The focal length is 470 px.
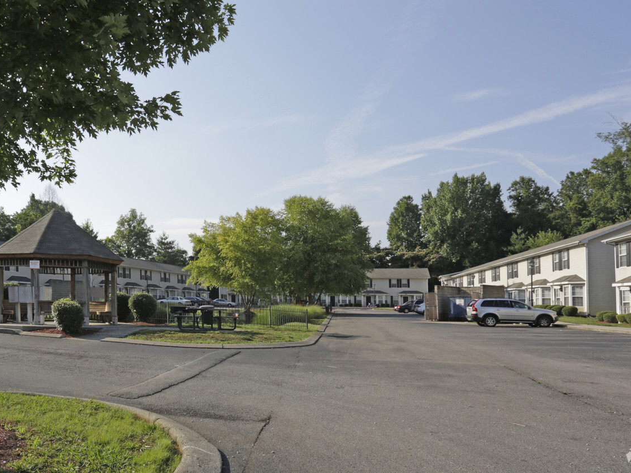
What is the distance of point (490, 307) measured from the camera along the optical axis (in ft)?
103

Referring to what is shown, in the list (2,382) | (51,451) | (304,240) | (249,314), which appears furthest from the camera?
(304,240)

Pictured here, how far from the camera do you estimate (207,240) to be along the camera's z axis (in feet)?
105

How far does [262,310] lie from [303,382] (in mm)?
18568

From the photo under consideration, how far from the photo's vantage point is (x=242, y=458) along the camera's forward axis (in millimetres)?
5070

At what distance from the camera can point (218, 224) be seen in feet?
103

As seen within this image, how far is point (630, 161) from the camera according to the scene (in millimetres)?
73307

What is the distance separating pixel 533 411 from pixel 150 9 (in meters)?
7.74

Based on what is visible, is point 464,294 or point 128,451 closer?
point 128,451

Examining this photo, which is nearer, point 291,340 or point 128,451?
point 128,451

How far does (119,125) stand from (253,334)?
13.5m

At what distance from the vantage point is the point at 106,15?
4.88 meters

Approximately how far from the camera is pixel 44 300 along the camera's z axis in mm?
20295

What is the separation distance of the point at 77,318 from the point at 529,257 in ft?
147

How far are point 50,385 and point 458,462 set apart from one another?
279 inches

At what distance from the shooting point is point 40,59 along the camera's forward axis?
4560 millimetres

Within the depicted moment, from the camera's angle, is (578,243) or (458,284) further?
(458,284)

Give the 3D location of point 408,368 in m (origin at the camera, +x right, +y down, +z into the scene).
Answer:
(2.26, 3.20, 11.40)

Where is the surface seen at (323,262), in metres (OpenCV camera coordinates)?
(0.89, 2.82, 50.37)

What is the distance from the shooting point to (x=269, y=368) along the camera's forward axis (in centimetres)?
1075

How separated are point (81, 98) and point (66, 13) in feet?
2.76

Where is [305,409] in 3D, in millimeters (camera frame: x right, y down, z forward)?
(-148, 2646, 7139)

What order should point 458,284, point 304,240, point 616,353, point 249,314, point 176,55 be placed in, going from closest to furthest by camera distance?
point 176,55
point 616,353
point 249,314
point 304,240
point 458,284
